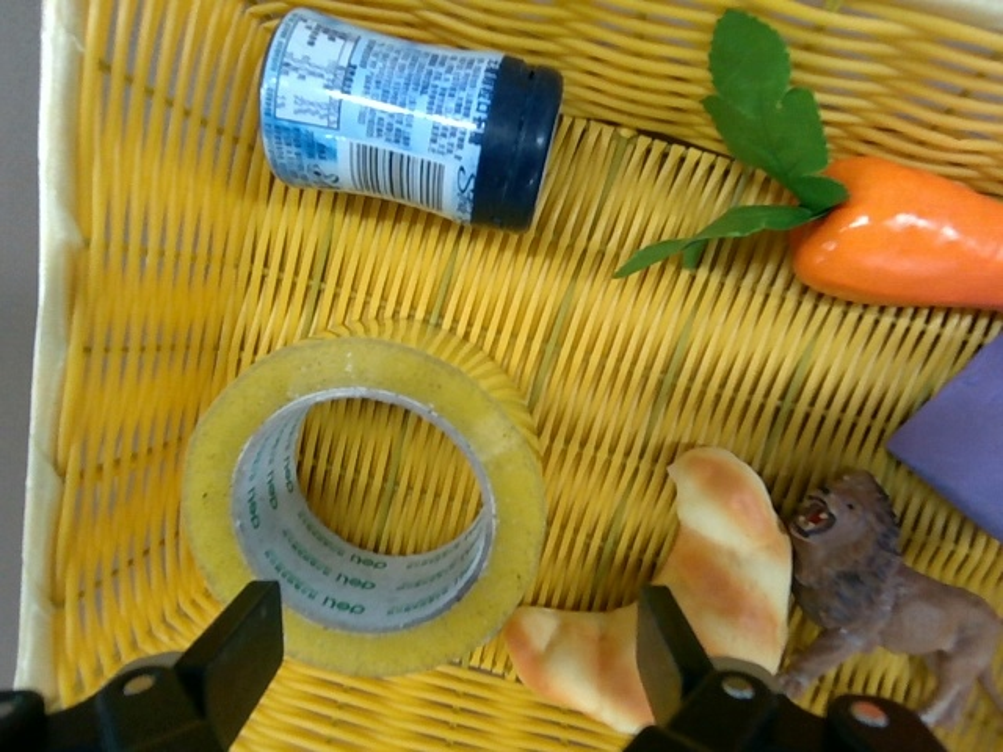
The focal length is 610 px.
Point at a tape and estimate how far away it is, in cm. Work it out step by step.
Location: (370, 614)
Edges: (187, 534), (539, 470)
Span in pixels = sqrt((539 - 187)**2 + (534 - 470)**2) = 358 px
True span ~ 11.1 cm
Distance = focal length * true span / span in pixels = 610 * 11.1 / 358 = 18.9 cm
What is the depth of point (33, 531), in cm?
18.6
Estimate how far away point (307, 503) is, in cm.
23.9
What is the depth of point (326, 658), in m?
0.20
